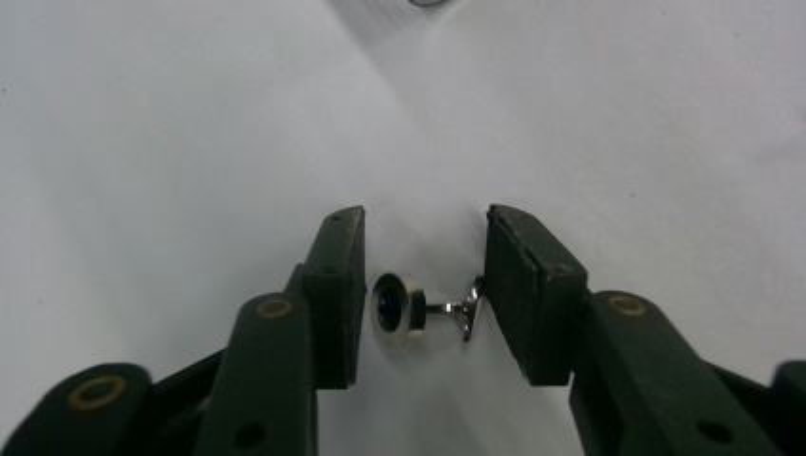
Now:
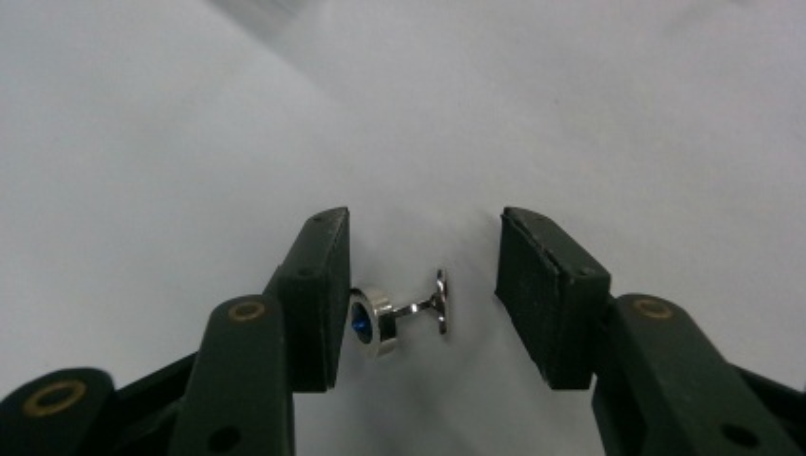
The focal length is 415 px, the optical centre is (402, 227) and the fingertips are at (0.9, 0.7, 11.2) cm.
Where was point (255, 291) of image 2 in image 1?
[275, 290]
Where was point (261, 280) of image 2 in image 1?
[274, 281]
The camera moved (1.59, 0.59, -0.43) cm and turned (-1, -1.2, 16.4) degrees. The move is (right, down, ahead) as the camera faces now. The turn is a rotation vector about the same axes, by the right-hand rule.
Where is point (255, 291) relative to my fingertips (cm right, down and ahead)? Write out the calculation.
Match in image 1: (275, 290)
Lens distortion: small
With the camera's turn undone = (275, 290) rotated by (1, 1.2, -16.4) degrees = (306, 314)
Disparity in x = 306 - 255 = 51 px
Pixels from centre = 306 - 402 = -96 px
Depth = (focal length · move right - pixels from centre · move ahead) / disparity = (415 · 1.59 - (-96) · (-0.43)) / 51 = (659.85 - 41.28) / 51 = 618.57 / 51 = 12.1 cm
Right of the camera = (x - centre x) · depth / focal length = (255 - 402) · 12.1 / 415 = -4.3 cm
Down from the camera = (y - centre y) · depth / focal length = (291 - 227) · 12.1 / 415 = 1.9 cm
From the fingertips = (right, down, depth) - fingertips = (-4.3, 1.9, 12.1) - (0.9, 0.7, 11.2) = (-5.2, 1.2, 0.9) cm
Would closing now pinch that exact spot? no
